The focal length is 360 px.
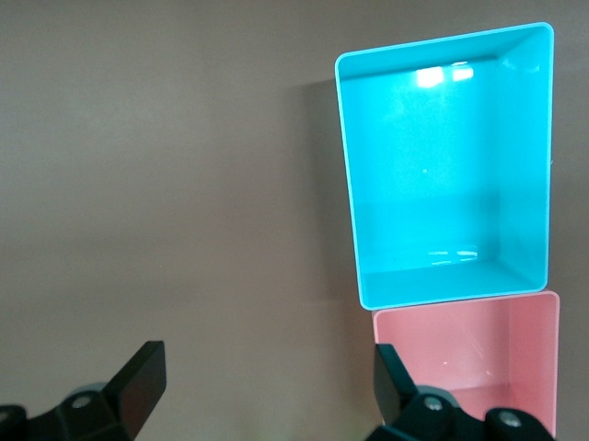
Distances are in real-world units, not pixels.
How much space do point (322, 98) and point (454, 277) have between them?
32.0 cm

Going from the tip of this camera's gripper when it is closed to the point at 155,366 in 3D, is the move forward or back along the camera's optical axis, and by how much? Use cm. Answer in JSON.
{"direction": "back", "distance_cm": 2.4}

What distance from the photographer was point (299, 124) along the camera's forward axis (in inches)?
20.18

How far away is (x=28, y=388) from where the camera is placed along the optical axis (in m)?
0.638

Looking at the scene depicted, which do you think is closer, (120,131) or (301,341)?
(120,131)

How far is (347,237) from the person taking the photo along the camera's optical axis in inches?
21.59

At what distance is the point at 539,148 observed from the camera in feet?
1.396

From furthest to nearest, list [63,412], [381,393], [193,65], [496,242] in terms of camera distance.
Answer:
[496,242] > [193,65] > [381,393] > [63,412]

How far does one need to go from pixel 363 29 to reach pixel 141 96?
32.6cm

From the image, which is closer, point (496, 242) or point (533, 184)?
point (533, 184)

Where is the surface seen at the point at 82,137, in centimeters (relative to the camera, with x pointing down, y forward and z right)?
(-12.7, 53.0, -32.2)

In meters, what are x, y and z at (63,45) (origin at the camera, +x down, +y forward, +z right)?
(-0.251, 0.501, -0.331)

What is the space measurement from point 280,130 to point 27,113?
37.9 centimetres

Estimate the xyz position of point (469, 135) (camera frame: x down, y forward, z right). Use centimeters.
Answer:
(-12.4, 50.7, 24.8)

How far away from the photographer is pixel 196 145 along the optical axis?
1.725 feet

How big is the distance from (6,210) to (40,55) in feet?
0.809

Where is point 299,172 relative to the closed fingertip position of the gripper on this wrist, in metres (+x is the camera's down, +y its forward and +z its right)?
(-0.133, 0.365, 0.015)

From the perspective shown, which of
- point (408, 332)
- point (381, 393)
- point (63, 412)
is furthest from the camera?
point (408, 332)

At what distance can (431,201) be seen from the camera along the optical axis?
1.744ft

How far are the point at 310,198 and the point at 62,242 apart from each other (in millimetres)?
407

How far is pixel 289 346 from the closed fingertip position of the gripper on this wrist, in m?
0.458

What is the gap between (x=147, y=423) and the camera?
64.5 centimetres

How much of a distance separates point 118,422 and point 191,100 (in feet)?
1.564

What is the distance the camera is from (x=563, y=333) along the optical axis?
0.569 m

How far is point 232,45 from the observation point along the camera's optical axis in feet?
1.613

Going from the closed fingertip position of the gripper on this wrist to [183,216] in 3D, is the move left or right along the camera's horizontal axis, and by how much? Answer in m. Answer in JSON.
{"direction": "left", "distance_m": 0.165}

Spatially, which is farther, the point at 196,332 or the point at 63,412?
the point at 196,332
